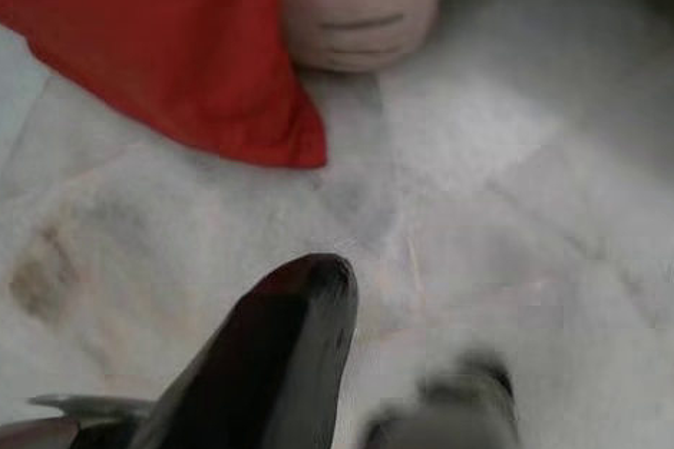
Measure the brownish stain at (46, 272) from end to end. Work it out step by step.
True size ≈ 10.4 cm
Endpoints: (27, 313), (62, 242)
Size in the image = √((62 − 27)² + (313 − 242)²) = 79 px
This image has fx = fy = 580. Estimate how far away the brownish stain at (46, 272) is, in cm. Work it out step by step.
Distance = focal length × true size ÷ size in the image = 580 × 10.4 ÷ 79 = 76.4 cm
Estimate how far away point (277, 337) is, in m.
0.067
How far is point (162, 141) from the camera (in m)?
0.696
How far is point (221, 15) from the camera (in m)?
0.407
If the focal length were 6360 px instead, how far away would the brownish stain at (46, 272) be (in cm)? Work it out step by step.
Distance = focal length × true size ÷ size in the image = 6360 × 10.4 ÷ 79 = 837.3 cm
